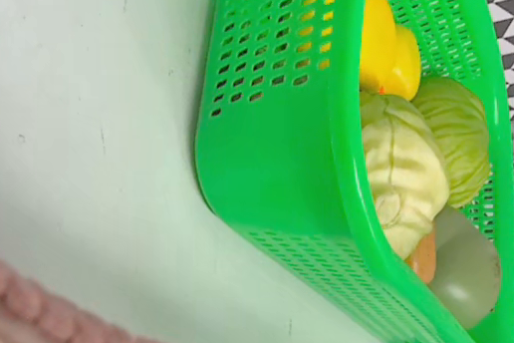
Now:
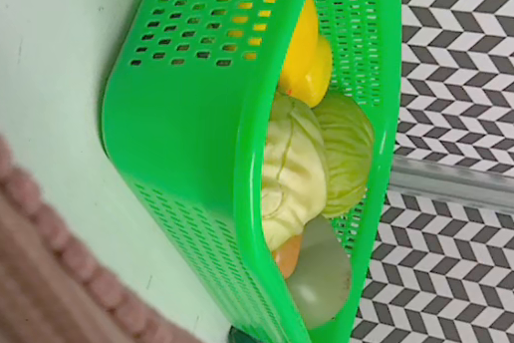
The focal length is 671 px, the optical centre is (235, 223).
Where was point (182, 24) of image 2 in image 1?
[252, 57]
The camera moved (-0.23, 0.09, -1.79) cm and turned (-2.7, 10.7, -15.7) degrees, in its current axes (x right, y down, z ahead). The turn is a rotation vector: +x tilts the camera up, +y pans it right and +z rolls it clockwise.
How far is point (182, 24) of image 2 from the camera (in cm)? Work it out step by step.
Same point in image 1: (252, 57)
Lens distortion: small, but non-square pixels can throw off triangulation
Depth by eye ~ 31.3 cm
